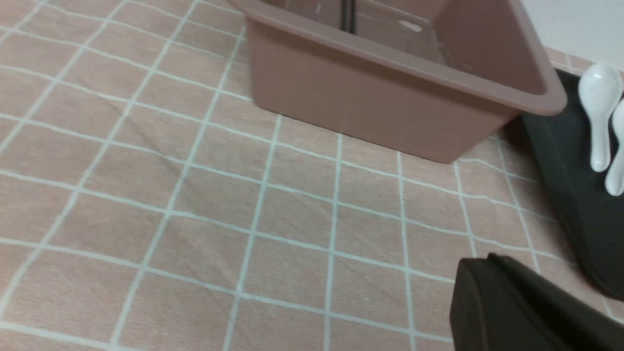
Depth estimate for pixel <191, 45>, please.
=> 13.9 inches
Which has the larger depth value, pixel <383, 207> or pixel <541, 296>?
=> pixel <383, 207>
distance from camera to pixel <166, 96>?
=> 12.0 inches
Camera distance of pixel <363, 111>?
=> 12.0 inches
